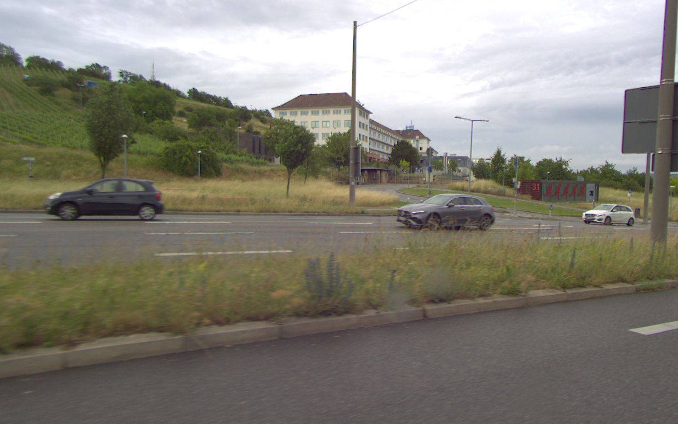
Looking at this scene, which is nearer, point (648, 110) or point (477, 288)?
point (477, 288)

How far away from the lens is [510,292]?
22.5 feet

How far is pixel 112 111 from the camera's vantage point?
98.5 feet

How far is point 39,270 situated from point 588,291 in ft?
28.0

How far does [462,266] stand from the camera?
22.3 feet

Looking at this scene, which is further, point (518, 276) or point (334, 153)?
point (334, 153)

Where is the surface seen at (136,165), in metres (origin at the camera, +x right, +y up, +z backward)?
(-23.62, 5.17, -53.55)

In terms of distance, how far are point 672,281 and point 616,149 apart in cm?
530

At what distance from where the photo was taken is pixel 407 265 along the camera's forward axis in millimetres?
6950

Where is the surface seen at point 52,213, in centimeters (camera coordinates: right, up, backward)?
(-1101, -7, -1788)

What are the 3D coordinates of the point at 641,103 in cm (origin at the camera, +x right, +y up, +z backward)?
(858, 297, -1237)

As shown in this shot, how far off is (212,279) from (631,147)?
1243cm

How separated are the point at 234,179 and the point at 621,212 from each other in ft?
118

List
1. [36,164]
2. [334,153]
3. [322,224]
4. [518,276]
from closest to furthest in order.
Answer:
[518,276]
[322,224]
[36,164]
[334,153]

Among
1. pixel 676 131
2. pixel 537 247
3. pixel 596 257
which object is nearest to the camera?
pixel 596 257

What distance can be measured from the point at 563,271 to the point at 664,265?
346 cm

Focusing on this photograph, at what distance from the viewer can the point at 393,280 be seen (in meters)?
6.56

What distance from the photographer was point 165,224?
1435 centimetres

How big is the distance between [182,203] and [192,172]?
41363mm

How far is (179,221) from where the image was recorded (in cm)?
1568

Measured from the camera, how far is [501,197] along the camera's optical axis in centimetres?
5492

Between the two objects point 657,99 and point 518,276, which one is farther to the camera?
point 657,99

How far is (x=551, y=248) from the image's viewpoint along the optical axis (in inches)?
420
